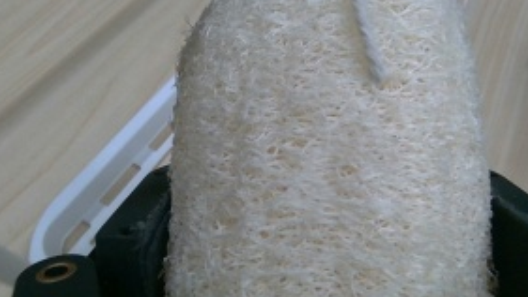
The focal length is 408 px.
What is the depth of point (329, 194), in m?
0.064
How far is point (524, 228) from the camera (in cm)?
7.1
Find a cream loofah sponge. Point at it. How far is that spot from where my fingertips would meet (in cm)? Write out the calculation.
Where the fingertips would meet: at (320, 186), depth ~ 11.2 cm
Cream loofah sponge: at (327, 183), depth ~ 6.4 cm
Ahead = object depth - fingertip depth = 6.4 - 11.2 = -4.8 cm
Right of the fingertips ~ -0.3 cm
Down from the fingertips ~ -0.3 cm
Total distance = sqrt(ahead**2 + right**2 + down**2) = sqrt((-4.8)**2 + (-0.3)**2 + (-0.3)**2) = 4.8 cm
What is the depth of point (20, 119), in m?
0.192
